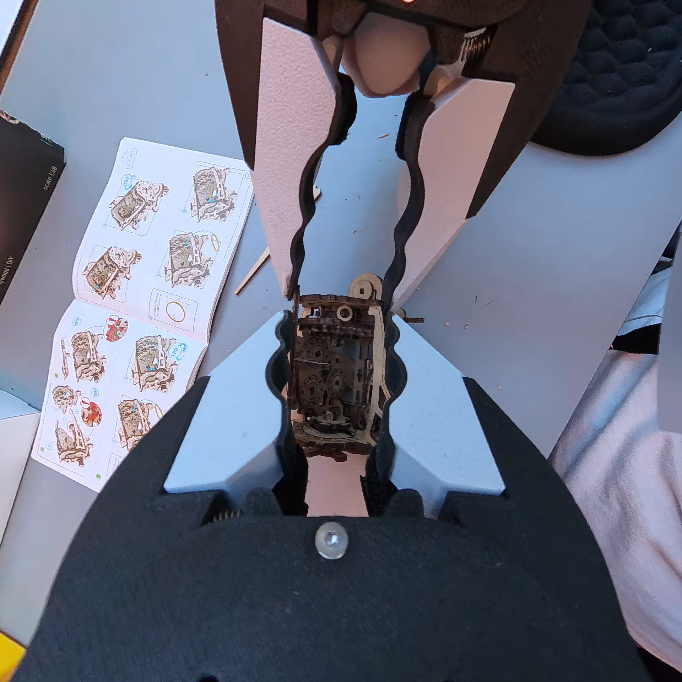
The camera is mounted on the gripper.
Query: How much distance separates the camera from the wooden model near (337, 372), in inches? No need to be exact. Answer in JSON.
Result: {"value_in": 7}
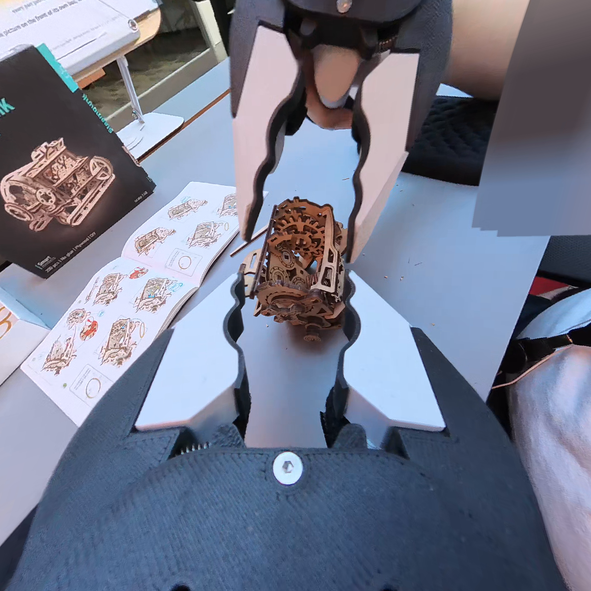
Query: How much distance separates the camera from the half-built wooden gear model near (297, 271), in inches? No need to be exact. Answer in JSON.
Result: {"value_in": 6}
